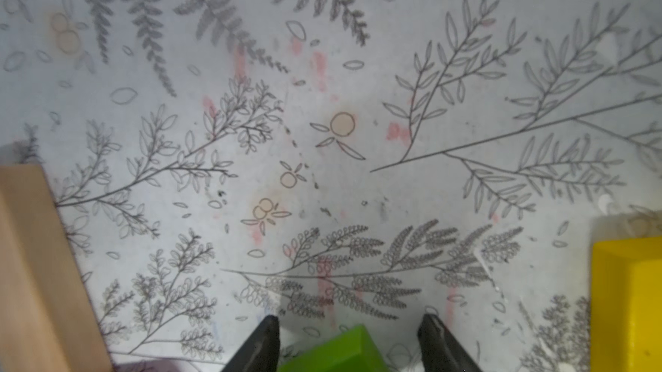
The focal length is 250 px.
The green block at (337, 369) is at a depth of 8.7 centimetres.
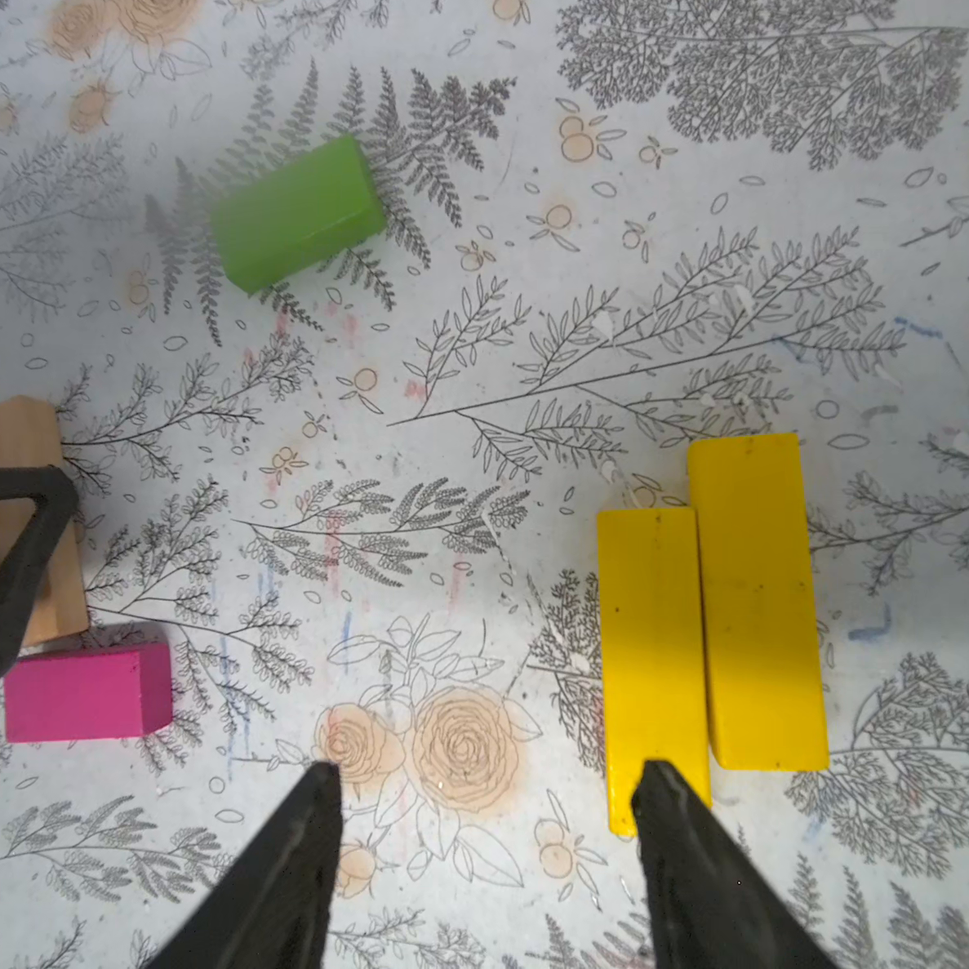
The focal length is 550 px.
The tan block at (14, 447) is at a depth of 21.7 centimetres.
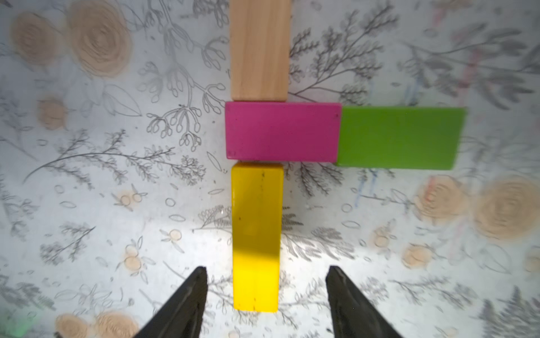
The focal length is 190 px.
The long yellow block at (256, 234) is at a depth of 11.4 centimetres.
